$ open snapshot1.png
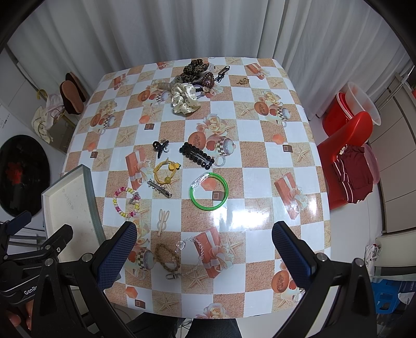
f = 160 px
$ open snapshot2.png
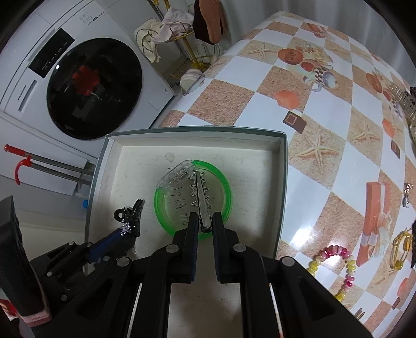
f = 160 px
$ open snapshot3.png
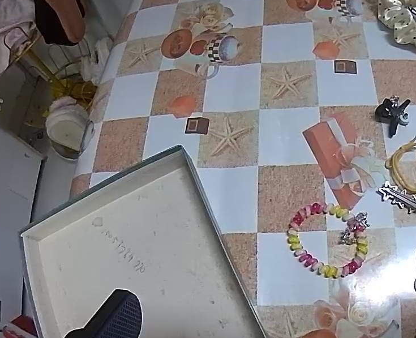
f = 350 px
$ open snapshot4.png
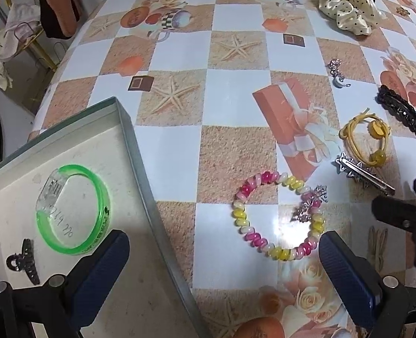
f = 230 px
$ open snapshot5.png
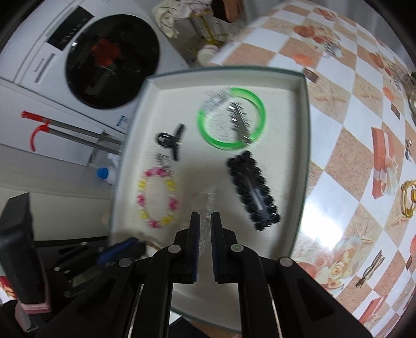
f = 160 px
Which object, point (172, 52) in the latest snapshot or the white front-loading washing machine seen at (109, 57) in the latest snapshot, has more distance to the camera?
point (172, 52) in the latest snapshot
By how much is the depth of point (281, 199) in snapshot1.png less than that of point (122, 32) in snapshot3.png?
6.7 in
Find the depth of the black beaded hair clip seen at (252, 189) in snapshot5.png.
6.0 in
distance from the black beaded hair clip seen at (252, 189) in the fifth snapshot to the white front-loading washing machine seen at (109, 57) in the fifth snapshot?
30.5 in
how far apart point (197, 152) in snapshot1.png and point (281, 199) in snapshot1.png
8.3 in
